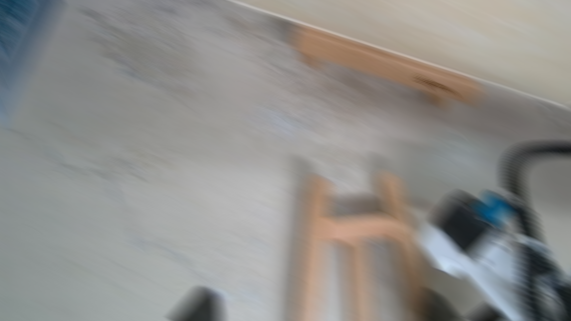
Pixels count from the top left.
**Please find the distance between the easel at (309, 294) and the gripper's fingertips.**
about 17.0 cm

